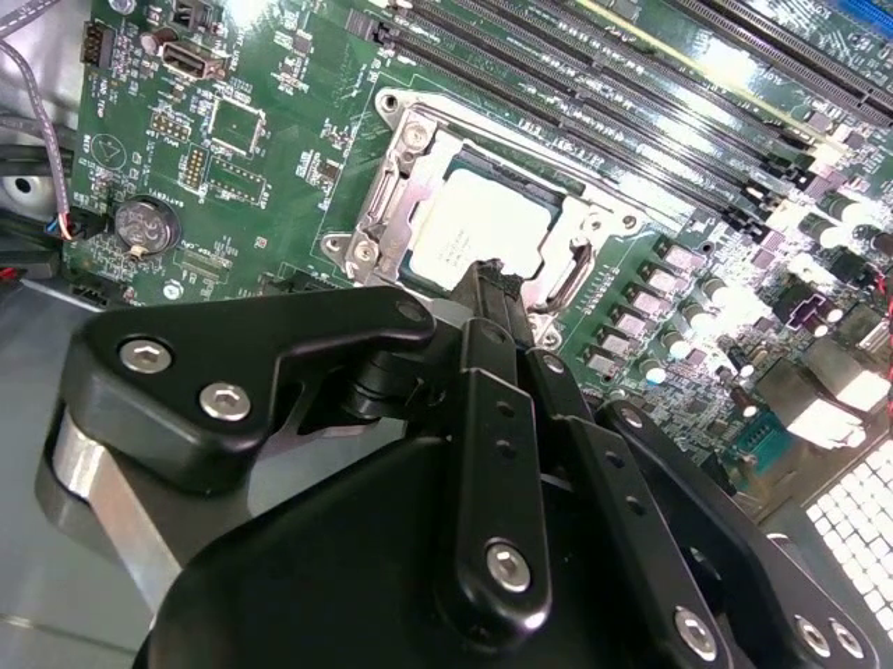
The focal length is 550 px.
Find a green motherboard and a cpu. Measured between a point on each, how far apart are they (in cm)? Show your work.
Green motherboard: at (253, 183), depth: about 19.9 cm
Cpu: at (475, 230), depth: about 19.5 cm
Gap in the image plane: about 8.2 cm
Depth gap = 19.9 - 19.5 = 0.4 cm
Distance = sqrt(gap in the image plane^2 + depth gap^2) = sqrt(8.2^2 + 0.4^2) = 8.2 cm
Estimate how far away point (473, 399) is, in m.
0.09
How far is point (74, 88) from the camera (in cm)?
19.6
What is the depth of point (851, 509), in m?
0.20
